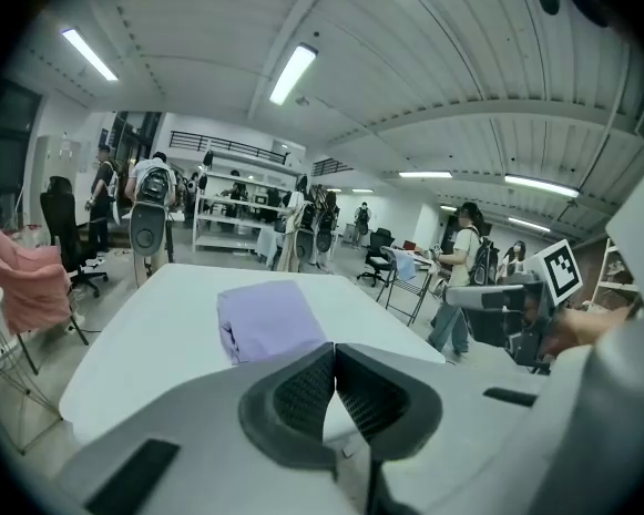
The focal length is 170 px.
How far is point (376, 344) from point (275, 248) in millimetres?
2281

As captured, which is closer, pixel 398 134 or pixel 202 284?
pixel 202 284

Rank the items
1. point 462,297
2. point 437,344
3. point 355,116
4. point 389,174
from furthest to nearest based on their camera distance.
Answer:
point 389,174 > point 355,116 > point 437,344 > point 462,297

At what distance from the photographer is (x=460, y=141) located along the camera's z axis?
1910mm

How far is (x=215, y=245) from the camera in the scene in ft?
9.69

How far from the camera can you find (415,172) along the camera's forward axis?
3.09 m

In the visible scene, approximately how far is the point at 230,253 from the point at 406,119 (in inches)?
149.62

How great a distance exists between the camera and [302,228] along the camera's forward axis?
7.947ft

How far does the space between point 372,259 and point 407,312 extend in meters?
1.24

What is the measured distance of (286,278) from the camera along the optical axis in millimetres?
684

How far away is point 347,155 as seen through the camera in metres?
4.13

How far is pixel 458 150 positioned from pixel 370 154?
6.761ft

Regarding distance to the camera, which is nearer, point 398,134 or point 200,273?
point 200,273

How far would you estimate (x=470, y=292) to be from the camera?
0.17 metres

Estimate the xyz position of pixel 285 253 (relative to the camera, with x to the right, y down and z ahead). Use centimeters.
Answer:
(-55.4, -6.8, 251.9)

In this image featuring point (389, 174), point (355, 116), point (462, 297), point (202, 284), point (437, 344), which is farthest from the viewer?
point (389, 174)

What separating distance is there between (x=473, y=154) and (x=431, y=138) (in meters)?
0.84

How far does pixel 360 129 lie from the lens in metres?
2.76

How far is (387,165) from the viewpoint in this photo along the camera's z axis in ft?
13.35

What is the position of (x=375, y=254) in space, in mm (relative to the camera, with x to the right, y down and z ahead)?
(1126, -74, 3448)

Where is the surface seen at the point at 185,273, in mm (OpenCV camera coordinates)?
(-484, 52, 509)

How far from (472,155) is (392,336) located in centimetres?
363.7

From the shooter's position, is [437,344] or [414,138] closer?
[437,344]
